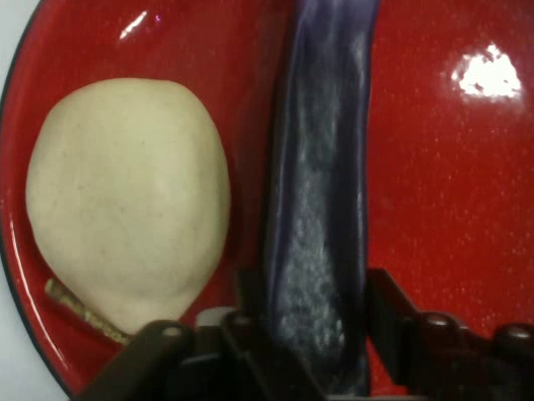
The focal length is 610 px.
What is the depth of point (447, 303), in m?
0.233
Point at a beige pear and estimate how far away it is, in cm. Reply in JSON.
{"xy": [130, 231], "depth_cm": 19.4}
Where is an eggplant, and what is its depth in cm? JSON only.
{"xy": [321, 171], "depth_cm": 17.9}
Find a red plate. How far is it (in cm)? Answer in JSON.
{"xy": [453, 201], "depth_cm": 23.5}
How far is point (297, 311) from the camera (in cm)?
17.2
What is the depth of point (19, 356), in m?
0.261
